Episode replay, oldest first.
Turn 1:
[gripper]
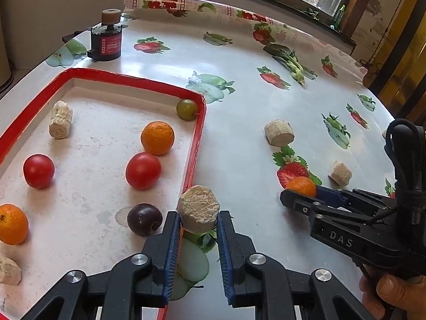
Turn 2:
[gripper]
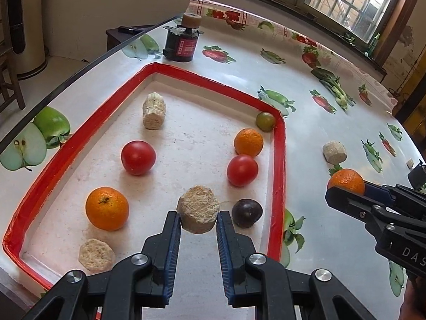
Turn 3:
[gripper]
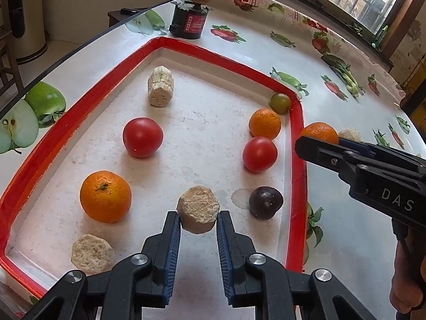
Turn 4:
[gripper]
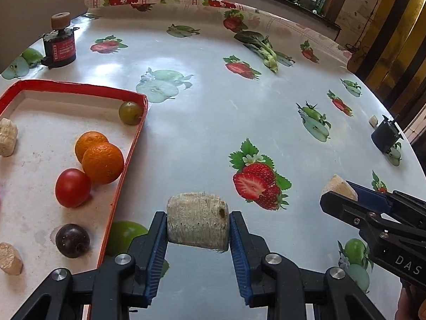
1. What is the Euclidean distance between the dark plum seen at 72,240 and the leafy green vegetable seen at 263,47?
Approximately 529 mm
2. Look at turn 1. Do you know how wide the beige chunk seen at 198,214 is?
Approximately 23 mm
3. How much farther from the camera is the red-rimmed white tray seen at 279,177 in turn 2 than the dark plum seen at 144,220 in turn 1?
61 mm
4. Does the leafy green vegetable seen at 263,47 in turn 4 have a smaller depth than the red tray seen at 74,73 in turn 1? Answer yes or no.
No
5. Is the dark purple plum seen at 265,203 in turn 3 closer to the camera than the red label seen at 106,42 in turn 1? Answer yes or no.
Yes
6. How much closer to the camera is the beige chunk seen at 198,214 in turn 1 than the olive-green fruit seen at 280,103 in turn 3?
140 mm
